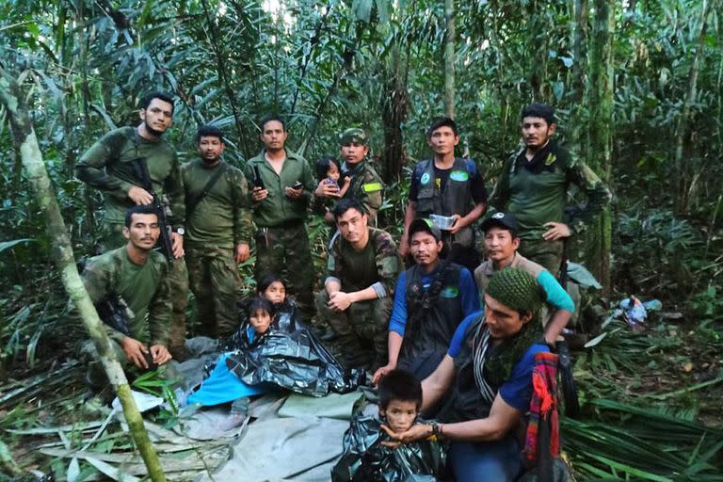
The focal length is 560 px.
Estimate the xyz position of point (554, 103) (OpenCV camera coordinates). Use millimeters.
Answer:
(2292, -1634, 6656)

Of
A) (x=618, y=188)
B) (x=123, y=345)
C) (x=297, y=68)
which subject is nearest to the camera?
(x=123, y=345)

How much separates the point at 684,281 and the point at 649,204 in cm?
239

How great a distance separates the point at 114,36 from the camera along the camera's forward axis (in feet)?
17.8

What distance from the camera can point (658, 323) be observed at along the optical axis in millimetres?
5215

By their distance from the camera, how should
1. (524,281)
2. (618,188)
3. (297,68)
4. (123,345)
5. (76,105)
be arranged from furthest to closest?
(618,188), (297,68), (76,105), (123,345), (524,281)

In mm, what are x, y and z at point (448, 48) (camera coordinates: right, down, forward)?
(782, -1728, 5043)

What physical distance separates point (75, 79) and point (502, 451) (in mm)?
4659

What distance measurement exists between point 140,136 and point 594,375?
3944mm

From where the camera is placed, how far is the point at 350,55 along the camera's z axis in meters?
6.38

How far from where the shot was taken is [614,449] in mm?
3043

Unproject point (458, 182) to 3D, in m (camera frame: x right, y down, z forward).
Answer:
(0.77, -0.47, 4.45)

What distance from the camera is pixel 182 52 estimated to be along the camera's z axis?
231 inches

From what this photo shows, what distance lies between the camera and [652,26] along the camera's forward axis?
728cm

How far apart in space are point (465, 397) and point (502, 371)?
1.32ft

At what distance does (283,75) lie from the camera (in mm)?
6625

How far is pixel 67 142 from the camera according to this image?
525 cm

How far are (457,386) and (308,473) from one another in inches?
37.8

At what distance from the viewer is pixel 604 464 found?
9.71 ft

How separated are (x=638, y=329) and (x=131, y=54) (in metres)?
5.42

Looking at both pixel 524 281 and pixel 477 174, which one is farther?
pixel 477 174

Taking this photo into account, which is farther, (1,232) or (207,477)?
(1,232)
